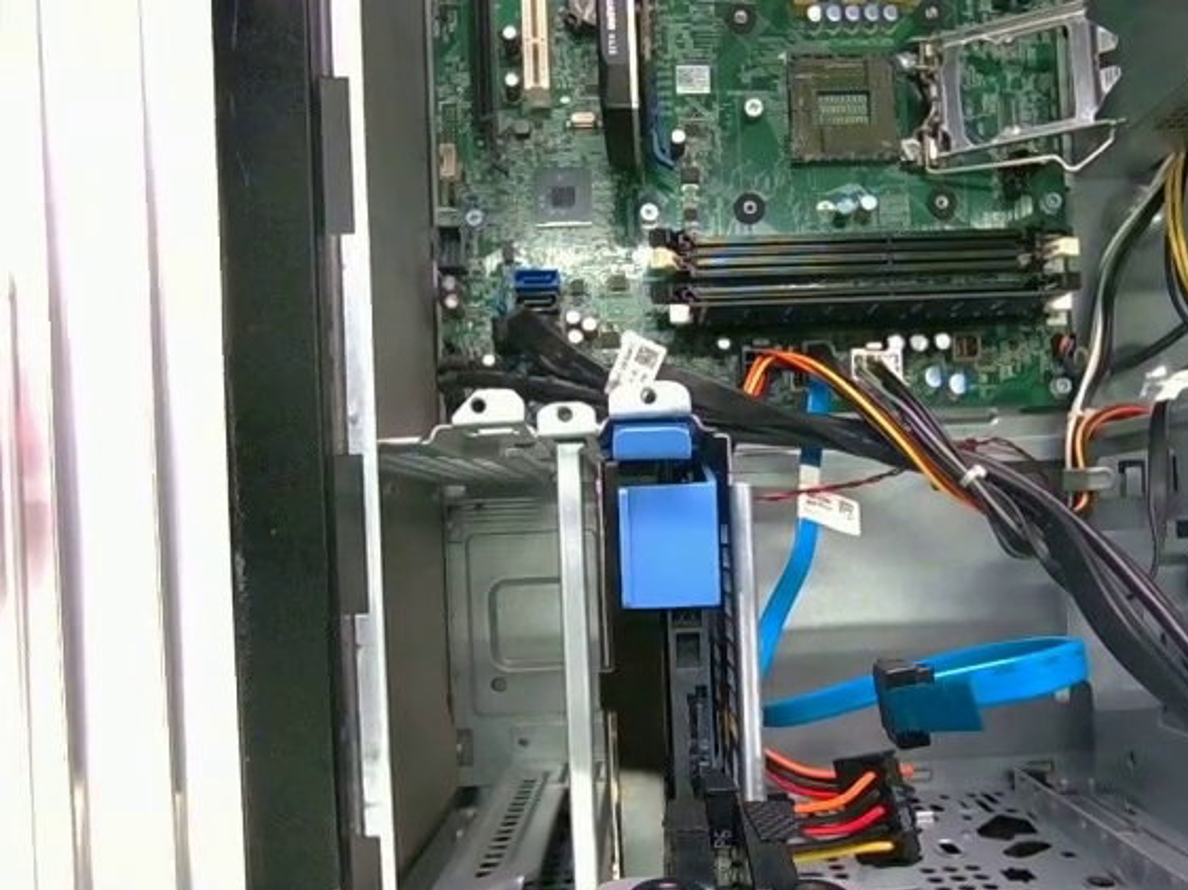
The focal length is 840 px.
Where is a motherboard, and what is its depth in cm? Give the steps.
Location: (844, 125)
Edges: (438, 205), (1064, 205)
Size in pixels = 1064 − 438 = 626 px
Real size ≈ 24.3 cm
Depth = focal length × real size / size in pixels = 840 × 24.3 / 626 = 32.6 cm
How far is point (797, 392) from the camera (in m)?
0.31
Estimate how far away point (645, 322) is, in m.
0.32
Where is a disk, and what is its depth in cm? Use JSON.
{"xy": [664, 540], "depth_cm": 18.0}
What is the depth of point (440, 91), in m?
0.32
